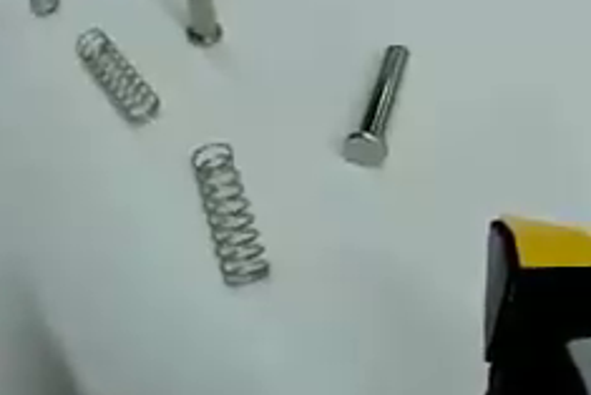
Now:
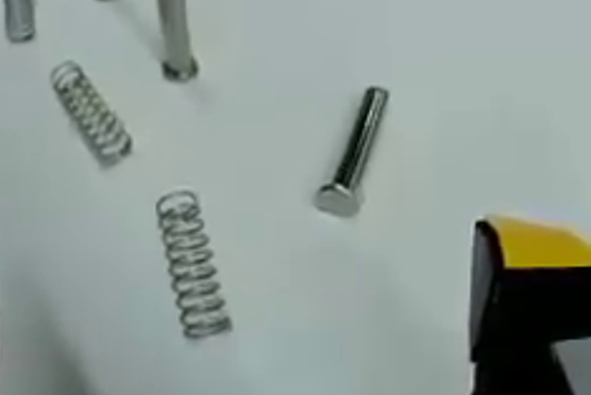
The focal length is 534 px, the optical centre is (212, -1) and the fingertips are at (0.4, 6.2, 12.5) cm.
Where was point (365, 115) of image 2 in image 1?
[386, 71]
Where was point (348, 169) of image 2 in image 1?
[373, 120]
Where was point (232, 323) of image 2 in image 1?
[270, 270]
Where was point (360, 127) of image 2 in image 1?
[382, 82]
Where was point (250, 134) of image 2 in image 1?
[276, 91]
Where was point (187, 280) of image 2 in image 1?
[224, 229]
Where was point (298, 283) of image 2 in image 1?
[329, 230]
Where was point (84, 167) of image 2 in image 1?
[112, 129]
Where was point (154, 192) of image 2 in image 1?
[187, 147]
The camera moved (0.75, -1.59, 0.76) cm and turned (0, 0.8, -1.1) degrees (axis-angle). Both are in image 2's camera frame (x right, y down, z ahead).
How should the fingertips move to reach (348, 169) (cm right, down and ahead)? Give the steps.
In image 1: (373, 120)
Lens distortion: too large to triangulate
Estimated depth ≈ 18.9 cm
Right of the camera ≈ 5.1 cm
Down from the camera ≈ 6.4 cm
From the fingertips = (right, down, depth) - fingertips = (5.1, 6.4, 18.9) - (0.4, 6.2, 12.5) = (4.7, 0.2, 6.4) cm
If I closed now, would that point be between the fingertips? no
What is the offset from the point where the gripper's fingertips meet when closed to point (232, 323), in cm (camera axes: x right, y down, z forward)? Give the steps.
In image 1: (270, 270)
Lens distortion: too large to triangulate
Estimated depth ≈ 15.2 cm
Right of the camera ≈ 0.7 cm
Down from the camera ≈ 10.6 cm
From the fingertips = (right, down, depth) - fingertips = (0.7, 10.6, 15.2) - (0.4, 6.2, 12.5) = (0.3, 4.4, 2.7) cm
If I closed now, would that point be between the fingertips? no
